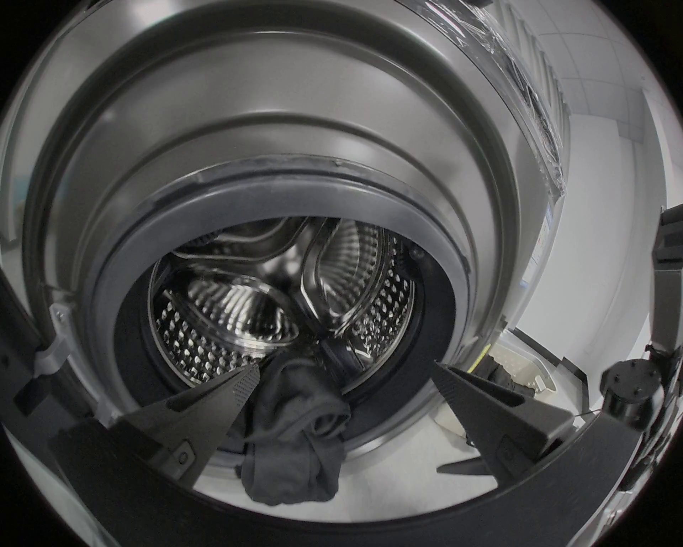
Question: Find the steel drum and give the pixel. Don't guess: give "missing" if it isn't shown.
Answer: (234, 313)

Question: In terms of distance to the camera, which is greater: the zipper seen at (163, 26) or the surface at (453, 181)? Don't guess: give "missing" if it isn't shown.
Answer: missing

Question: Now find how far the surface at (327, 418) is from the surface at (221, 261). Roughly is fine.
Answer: 33 centimetres

